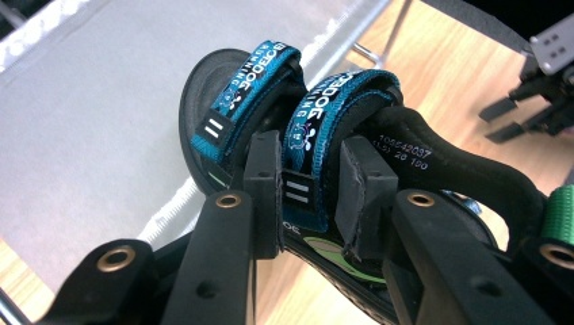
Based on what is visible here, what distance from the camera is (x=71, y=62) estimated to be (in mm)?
271

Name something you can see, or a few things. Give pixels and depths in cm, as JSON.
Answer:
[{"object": "blue strap", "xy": [318, 127], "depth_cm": 10.2}]

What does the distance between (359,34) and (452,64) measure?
29.1 cm

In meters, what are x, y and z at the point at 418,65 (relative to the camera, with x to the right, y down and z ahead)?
(0.211, -0.156, 0.469)

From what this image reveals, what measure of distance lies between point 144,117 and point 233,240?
0.732 feet

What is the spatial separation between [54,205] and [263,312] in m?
0.26

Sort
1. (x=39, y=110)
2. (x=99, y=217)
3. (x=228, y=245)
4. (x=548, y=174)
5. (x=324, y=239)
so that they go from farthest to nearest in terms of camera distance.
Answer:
(x=548, y=174) → (x=39, y=110) → (x=99, y=217) → (x=324, y=239) → (x=228, y=245)

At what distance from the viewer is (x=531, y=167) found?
1.354 ft

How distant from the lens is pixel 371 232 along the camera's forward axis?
8.5cm

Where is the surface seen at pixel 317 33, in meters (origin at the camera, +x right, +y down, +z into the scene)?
(0.028, -0.118, 0.268)

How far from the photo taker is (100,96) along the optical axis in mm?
258

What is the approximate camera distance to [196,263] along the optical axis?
5.8 centimetres

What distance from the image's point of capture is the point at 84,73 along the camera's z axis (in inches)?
10.50

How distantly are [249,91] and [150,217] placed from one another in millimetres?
148

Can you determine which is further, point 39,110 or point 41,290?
point 41,290

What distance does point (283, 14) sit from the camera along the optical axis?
0.911 ft

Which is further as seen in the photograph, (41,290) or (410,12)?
(410,12)

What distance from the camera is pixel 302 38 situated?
0.877 feet
